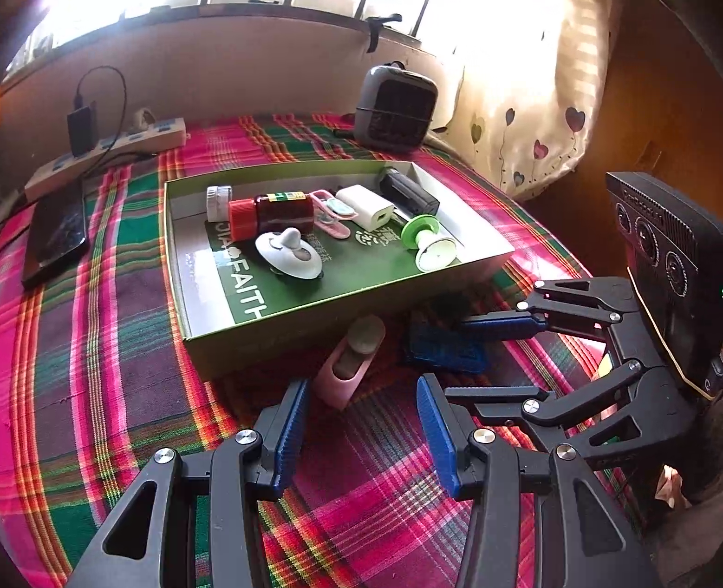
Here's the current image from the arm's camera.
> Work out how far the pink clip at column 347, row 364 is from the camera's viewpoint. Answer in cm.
About 13.0 cm.
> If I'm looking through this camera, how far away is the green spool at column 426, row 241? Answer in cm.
About 20.0 cm.
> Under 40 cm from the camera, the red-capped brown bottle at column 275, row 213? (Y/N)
Y.
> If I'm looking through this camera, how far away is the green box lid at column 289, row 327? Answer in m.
About 0.121 m.
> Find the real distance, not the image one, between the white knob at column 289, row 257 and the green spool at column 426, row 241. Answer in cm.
About 9.9 cm.
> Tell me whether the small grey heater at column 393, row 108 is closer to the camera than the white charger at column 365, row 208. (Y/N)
N.
